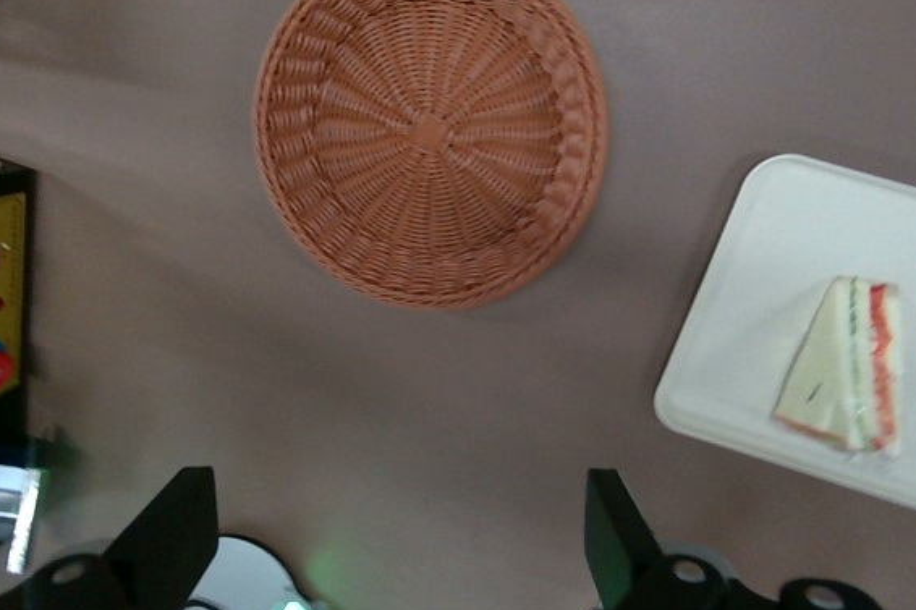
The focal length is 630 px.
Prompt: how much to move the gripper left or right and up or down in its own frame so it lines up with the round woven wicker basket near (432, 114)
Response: You'd move 0.3 centimeters left and 12.8 centimeters up.

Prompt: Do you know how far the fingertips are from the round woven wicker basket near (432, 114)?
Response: Something like 42.4 centimeters.

